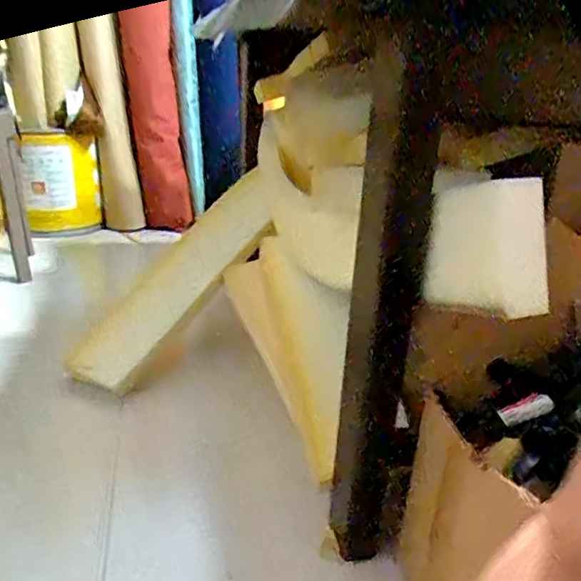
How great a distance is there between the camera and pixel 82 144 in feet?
4.617

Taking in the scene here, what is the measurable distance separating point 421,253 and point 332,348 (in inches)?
23.88

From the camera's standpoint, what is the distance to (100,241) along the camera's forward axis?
1.611 metres

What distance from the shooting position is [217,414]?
114.8 centimetres

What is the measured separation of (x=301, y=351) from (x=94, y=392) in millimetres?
403

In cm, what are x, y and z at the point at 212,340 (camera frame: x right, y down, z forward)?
(-14.8, 9.5, 108.5)

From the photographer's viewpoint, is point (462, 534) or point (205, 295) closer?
point (462, 534)

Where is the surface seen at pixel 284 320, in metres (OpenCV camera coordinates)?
(-0.012, 0.059, 1.109)

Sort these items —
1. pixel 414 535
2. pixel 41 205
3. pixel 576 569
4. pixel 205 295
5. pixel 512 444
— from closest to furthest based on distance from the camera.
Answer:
pixel 576 569 < pixel 512 444 < pixel 414 535 < pixel 205 295 < pixel 41 205

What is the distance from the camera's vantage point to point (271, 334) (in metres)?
1.110

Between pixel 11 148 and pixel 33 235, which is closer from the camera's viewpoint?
pixel 11 148

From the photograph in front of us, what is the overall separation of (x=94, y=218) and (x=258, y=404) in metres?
0.866

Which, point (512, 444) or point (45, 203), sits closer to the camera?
point (512, 444)

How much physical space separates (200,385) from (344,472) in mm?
437

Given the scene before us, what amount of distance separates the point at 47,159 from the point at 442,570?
44.81 inches

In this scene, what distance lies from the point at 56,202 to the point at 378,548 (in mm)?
1195

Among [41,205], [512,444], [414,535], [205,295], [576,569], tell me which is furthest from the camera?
[41,205]

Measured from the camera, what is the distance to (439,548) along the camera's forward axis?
65.0cm

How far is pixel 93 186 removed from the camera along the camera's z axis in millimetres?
1507

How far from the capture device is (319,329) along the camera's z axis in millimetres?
1161

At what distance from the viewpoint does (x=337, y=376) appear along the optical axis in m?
1.205

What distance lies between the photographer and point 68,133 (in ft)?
4.338

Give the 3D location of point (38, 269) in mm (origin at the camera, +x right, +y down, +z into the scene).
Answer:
(-625, -52, 1423)
